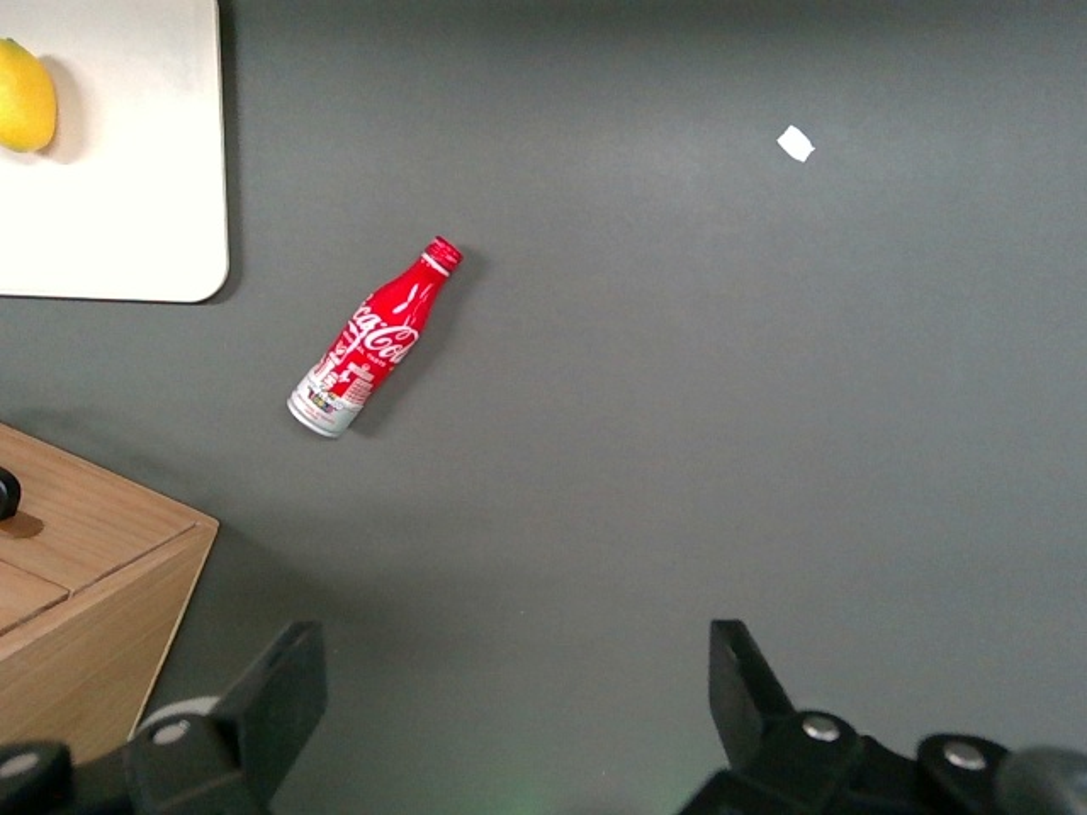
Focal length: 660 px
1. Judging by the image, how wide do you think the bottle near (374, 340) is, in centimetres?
Approximately 5.0 cm
